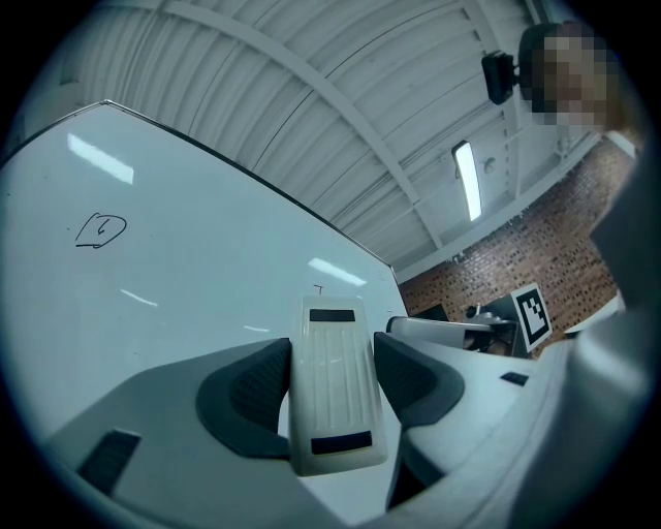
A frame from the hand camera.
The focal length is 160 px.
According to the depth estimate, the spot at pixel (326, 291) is 12.6 inches from the camera.
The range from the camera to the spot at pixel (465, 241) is 82.8 inches.
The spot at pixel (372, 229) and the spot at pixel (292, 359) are 87.2 inches apart.
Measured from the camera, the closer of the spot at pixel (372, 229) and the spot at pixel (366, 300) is the spot at pixel (366, 300).
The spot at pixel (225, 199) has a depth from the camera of 9.4 inches.
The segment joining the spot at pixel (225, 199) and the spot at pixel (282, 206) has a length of 5.5 inches.
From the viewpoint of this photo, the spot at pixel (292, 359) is 3.2 inches away.
